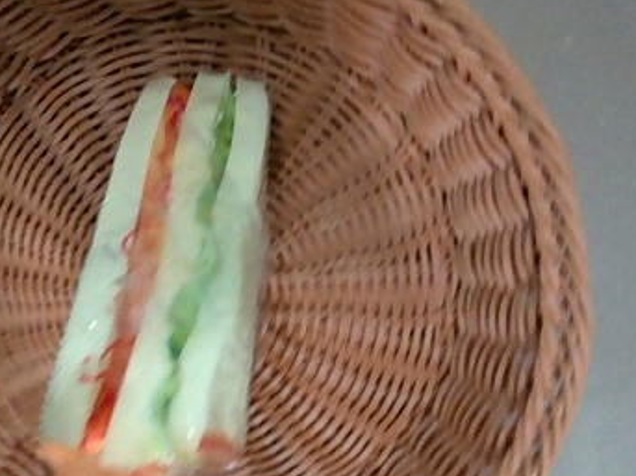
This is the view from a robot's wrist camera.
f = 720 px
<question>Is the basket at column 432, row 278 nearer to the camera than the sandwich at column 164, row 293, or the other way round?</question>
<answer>Going with the sandwich.</answer>
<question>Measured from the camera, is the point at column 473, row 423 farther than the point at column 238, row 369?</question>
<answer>yes</answer>
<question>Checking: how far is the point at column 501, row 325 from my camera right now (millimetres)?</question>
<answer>Depth: 260 millimeters.</answer>
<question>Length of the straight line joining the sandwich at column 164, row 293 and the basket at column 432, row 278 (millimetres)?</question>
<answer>Just about 117 millimeters.</answer>
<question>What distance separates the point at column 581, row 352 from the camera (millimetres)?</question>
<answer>It's 240 millimeters away.</answer>
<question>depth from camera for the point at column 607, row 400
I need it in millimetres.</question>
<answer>298 millimeters.</answer>
